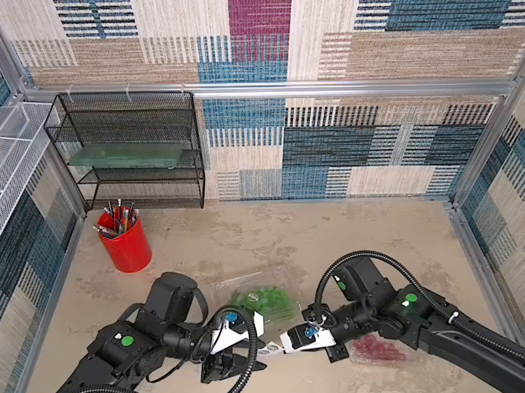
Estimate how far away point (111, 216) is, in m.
0.992
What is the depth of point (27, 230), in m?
0.986
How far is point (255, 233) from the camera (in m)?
1.158
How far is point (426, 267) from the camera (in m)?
1.072
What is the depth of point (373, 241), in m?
1.140
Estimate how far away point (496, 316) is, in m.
1.002
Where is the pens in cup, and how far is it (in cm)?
(118, 220), 101.3 cm
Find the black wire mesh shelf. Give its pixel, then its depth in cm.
(116, 146), 109.2 cm
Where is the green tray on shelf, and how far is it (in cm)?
(99, 155), 100.0 cm
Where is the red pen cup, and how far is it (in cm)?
(122, 234), 97.2 cm
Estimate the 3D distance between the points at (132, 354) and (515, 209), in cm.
99.3
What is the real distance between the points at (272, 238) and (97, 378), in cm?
72.1
